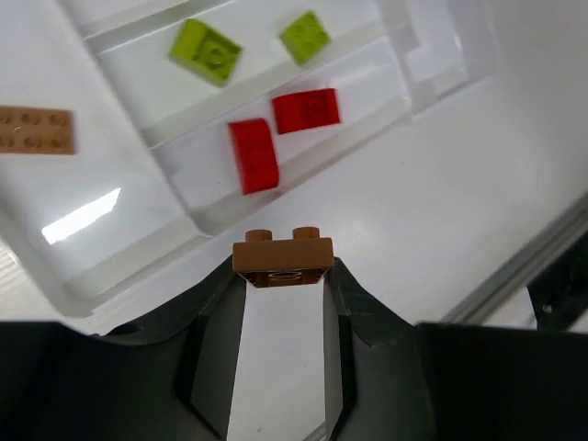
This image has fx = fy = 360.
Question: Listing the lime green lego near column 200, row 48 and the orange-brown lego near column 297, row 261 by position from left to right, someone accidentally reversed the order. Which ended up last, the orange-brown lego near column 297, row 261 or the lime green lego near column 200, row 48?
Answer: the lime green lego

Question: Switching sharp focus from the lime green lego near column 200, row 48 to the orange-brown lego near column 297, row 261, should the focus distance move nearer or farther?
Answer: nearer

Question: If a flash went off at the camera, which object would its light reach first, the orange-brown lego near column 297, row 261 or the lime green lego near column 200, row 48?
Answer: the orange-brown lego

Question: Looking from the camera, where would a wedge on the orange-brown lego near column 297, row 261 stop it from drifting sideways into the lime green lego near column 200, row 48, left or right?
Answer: left

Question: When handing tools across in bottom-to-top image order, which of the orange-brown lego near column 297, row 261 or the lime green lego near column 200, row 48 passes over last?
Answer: the lime green lego

